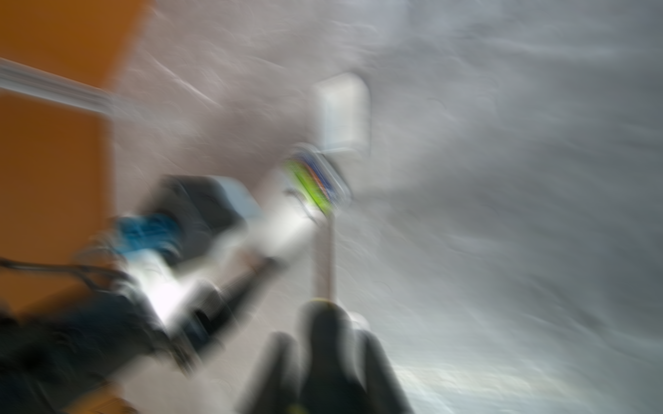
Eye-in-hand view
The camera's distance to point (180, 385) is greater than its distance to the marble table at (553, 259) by 22.7cm.
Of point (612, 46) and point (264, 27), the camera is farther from point (264, 27).
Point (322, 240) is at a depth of 16.1cm.
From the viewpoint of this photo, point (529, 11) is 14.0cm away.
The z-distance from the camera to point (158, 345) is 15.8cm.
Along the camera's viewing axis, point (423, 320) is 16.7cm out.
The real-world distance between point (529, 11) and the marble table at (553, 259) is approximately 12.7cm.
